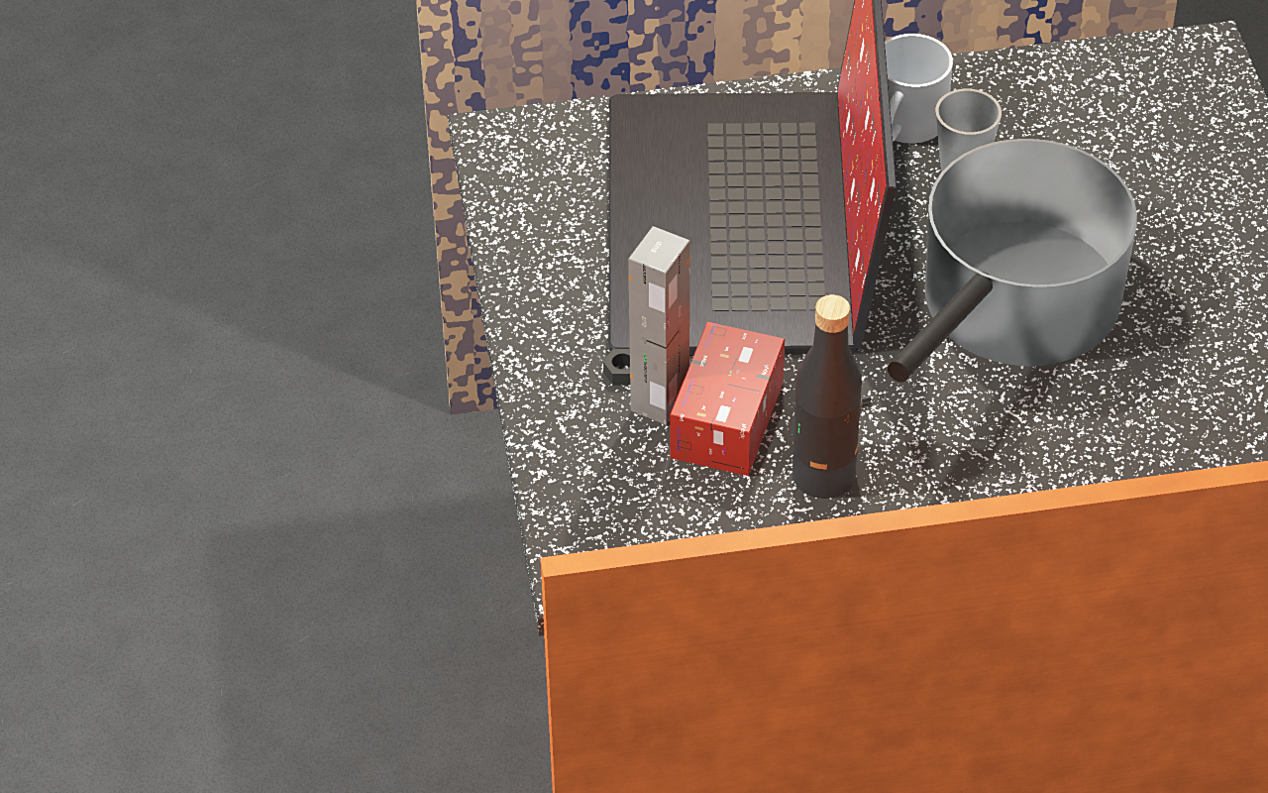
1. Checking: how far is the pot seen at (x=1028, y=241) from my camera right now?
3.22 meters or so.
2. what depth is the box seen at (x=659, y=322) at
Looks like 2.96 meters.
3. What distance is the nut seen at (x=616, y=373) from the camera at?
Roughly 3.09 meters from the viewpoint.
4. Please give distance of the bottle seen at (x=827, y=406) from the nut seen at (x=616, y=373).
roughly 0.27 meters
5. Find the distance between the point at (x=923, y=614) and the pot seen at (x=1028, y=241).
Roughly 0.62 meters.
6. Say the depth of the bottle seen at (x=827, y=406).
Looks like 2.91 meters.
